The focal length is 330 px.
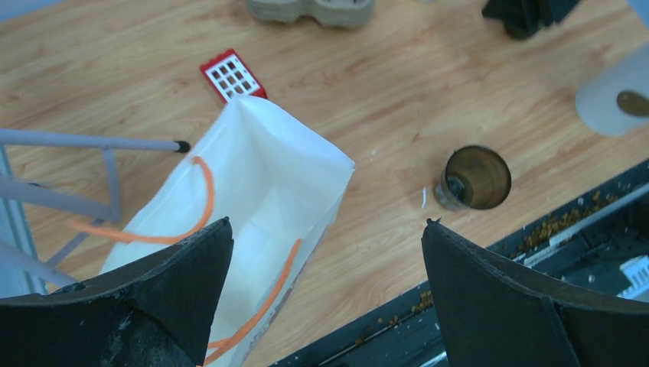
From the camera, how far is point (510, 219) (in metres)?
0.517

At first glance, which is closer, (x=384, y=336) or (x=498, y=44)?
(x=384, y=336)

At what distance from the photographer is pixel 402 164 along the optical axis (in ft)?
1.745

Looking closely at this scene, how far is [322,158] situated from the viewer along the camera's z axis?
262 mm

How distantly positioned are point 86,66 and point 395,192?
21.96 inches

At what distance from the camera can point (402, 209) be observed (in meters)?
0.515

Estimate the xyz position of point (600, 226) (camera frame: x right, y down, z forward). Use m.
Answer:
(0.428, 0.063, 0.518)

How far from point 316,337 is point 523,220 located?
0.364 metres

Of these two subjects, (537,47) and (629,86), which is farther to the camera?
(537,47)

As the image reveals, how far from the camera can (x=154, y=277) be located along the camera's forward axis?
0.268 feet

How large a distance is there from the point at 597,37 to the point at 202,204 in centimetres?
74.0

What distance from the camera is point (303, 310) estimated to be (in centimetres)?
47.5

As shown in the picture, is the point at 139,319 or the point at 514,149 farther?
the point at 514,149

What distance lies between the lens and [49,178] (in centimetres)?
50.7

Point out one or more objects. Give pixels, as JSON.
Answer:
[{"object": "bag", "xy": [268, 191]}]

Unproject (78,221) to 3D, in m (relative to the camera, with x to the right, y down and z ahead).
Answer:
(-0.380, 0.052, 0.493)

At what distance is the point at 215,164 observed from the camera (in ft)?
0.933

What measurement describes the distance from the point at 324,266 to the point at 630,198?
1.683 feet
